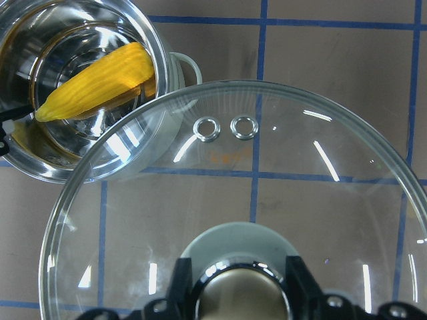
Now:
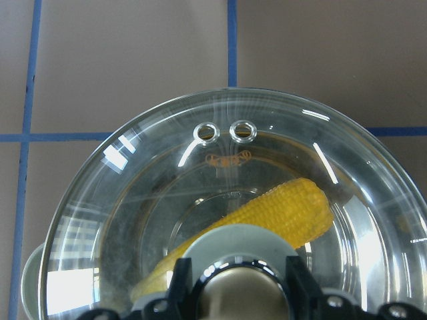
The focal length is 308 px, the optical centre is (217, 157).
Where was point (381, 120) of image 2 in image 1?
[213, 12]
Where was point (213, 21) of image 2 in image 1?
out of view
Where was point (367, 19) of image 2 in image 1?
out of view
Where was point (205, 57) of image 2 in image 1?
out of view
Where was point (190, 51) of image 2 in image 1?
out of view
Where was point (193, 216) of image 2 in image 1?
[69, 66]
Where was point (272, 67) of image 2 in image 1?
out of view
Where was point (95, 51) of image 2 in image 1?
out of view
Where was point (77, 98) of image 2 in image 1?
out of view
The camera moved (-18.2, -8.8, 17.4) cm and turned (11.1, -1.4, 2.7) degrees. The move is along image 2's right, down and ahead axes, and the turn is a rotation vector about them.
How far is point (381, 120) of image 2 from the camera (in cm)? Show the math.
In image 1: (213, 12)
Lens distortion: small
Without the rotation = (213, 12) rotated by (-11.1, 1.4, -2.7) degrees = (216, 80)
Shift in x = 216 − 381 = -165 px
Pixels from centre = 216 − 217 = -1 px
Depth = (focal length × move right − pixels from centre × move ahead) / shift = (308 × (-18.2) − (-1) × 17.4) / (-165) = (-5605.6 − (-17.4)) / (-165) = -5588.2 / (-165) = 33.9 cm
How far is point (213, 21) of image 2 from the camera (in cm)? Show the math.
In image 1: out of view, so can't triangulate
Depth ≈ 36.6 cm
